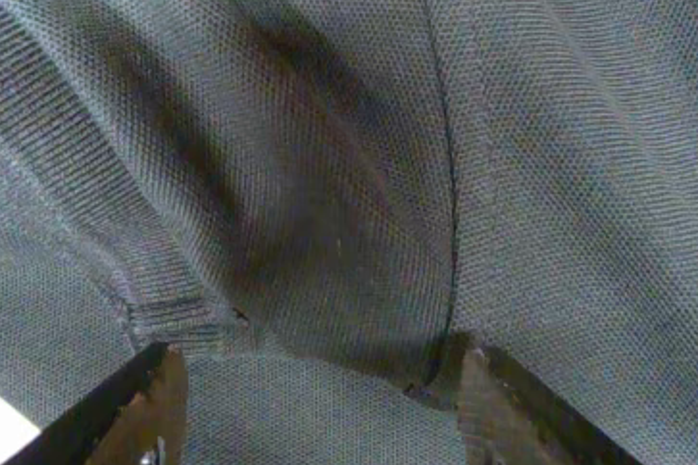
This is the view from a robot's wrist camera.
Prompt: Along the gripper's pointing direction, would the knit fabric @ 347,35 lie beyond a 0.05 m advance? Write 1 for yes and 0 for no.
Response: 0

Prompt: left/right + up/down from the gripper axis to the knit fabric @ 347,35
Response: right 0.004 m, up 0.044 m

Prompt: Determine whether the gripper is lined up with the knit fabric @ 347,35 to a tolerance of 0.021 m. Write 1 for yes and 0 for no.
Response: 0

